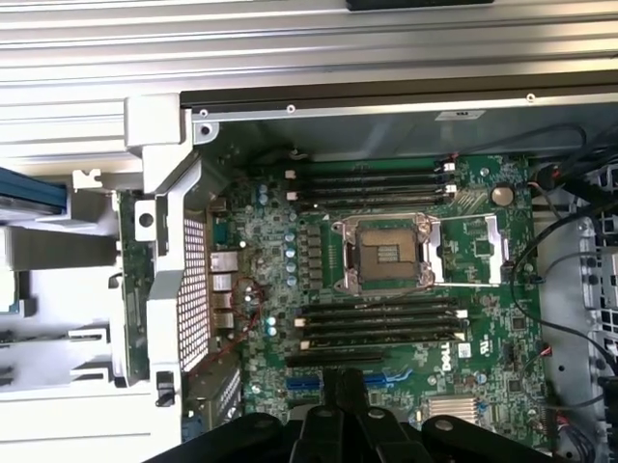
distance from camera to the thin green strip near <133, 289> (cm)? 31.2 cm
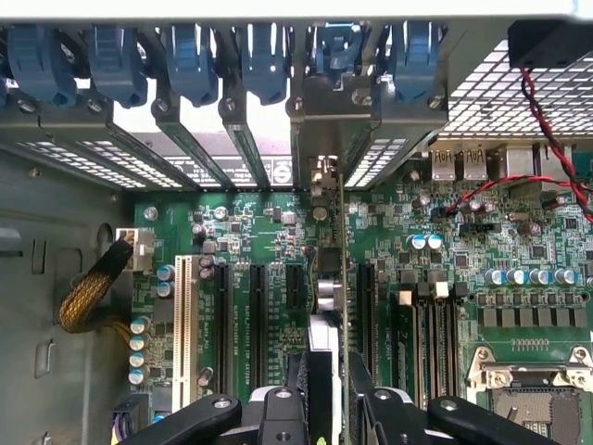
distance from camera to the surface at <150, 194> (cm)? 21.8 cm
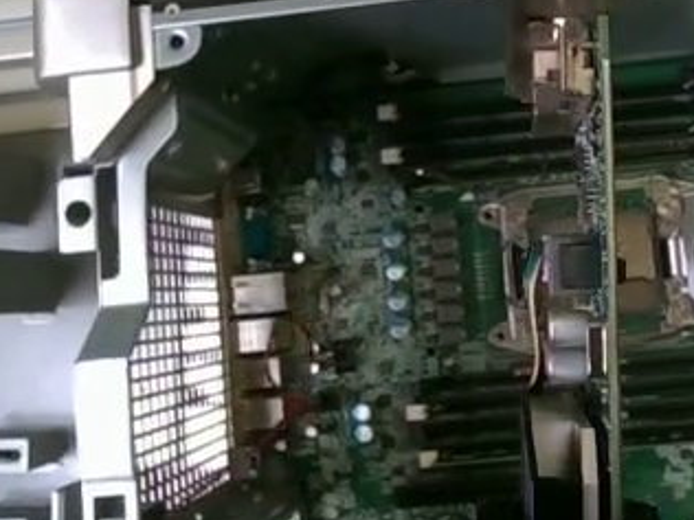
distance from camera to the processor socket near <662, 260> (cm)? 37.5 cm
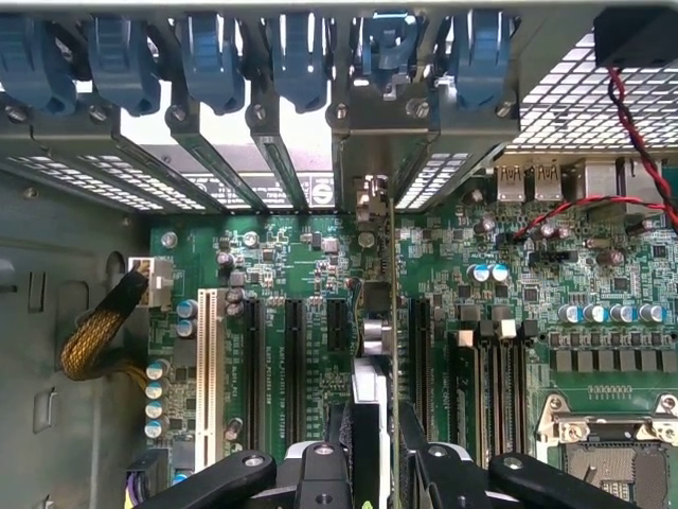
distance from camera to the green motherboard near <498, 329> (cm)? 19.2 cm
